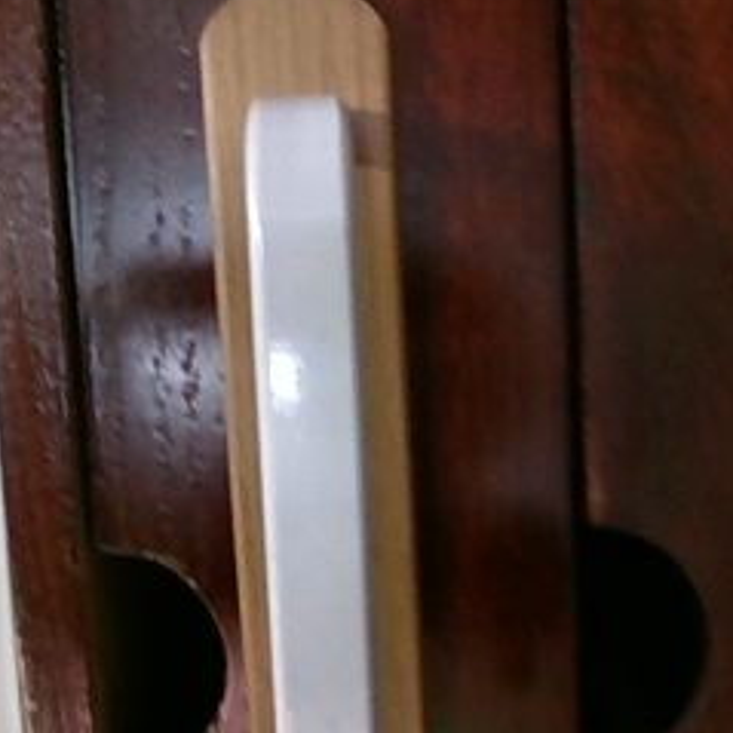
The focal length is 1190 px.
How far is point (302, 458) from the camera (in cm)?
16.4
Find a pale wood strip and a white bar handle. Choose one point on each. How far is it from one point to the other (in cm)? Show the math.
Pale wood strip: pixel (295, 38), depth ≈ 18.5 cm
White bar handle: pixel (323, 636), depth ≈ 16.7 cm
Difference across the image ≈ 9.0 cm
Depth difference = 18.5 - 16.7 = 1.8 cm
Straight-line distance = sqrt(difference across the image^2 + depth difference^2) = sqrt(9.0^2 + 1.8^2) = 9.2 cm
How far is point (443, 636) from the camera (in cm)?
19.9
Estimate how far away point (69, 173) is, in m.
0.19
